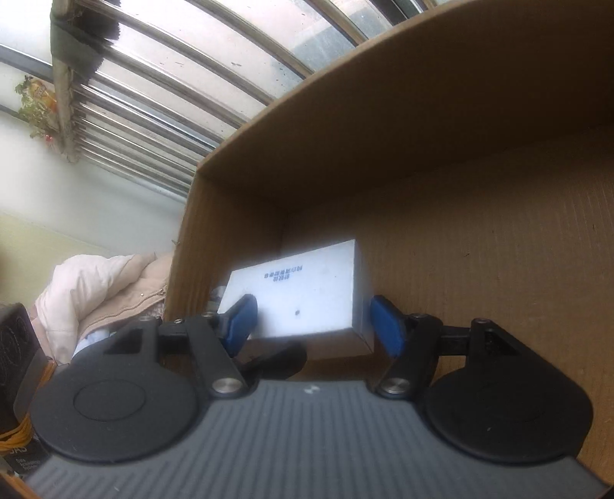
**Nearer to camera: the spot at column 245, row 55, or the spot at column 416, row 98?**
The spot at column 416, row 98.

**I need to know which of the spot at column 417, row 203 and the spot at column 163, row 133 is farther from the camera.**
The spot at column 163, row 133.

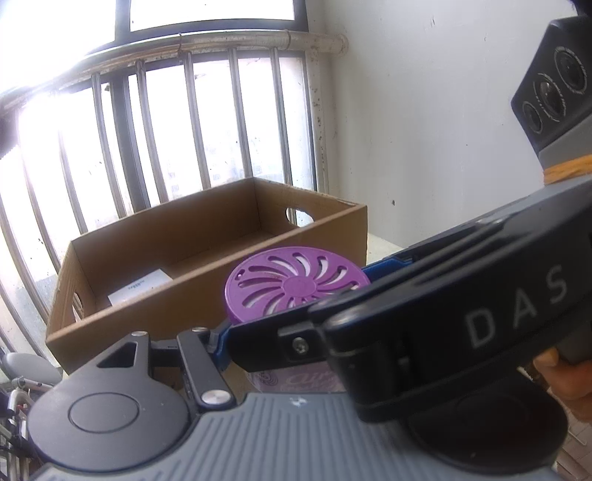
**Nearer to camera: the spot at column 467, row 171, or the spot at column 209, row 204?**
The spot at column 209, row 204.

**I need to know which of the spot at column 251, row 28 and the spot at column 324, row 133 is farther from the camera.**
The spot at column 324, row 133.

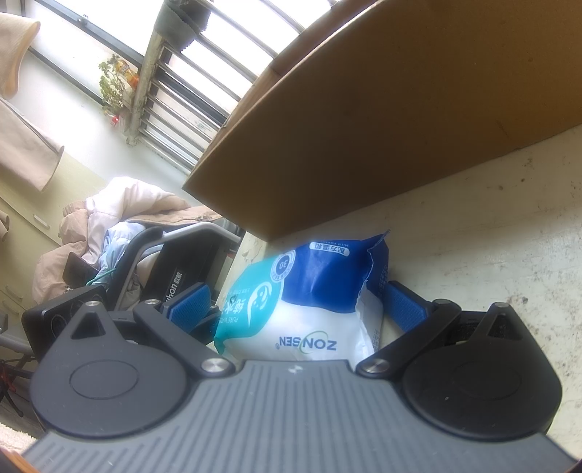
**Nearer to camera: the spot at column 390, row 24, or the spot at column 169, row 22?**
The spot at column 390, row 24.

**I need to know which of the spot at column 266, row 105 and the spot at column 128, row 293 is farther from the camera.**
The spot at column 128, row 293.

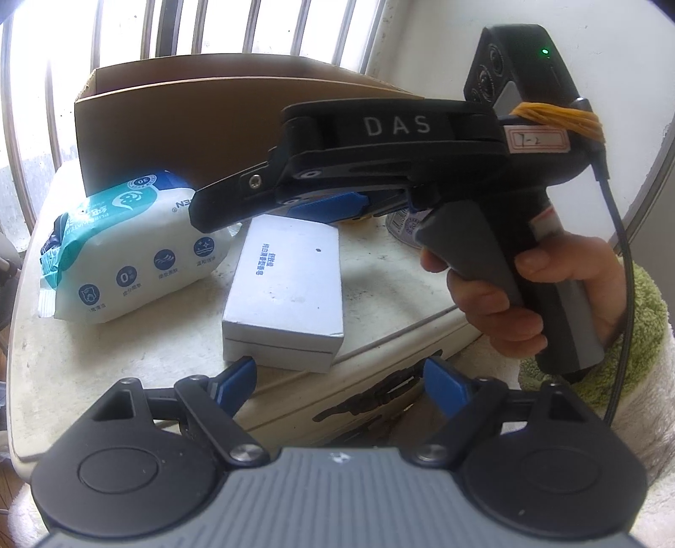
**Nearer to camera: the spot at column 174, row 67, or the spot at column 74, row 349?**
The spot at column 74, row 349.

**I need to know which of the spot at column 600, row 275 and the spot at column 255, row 133 is farther from the camera.**
The spot at column 255, row 133.

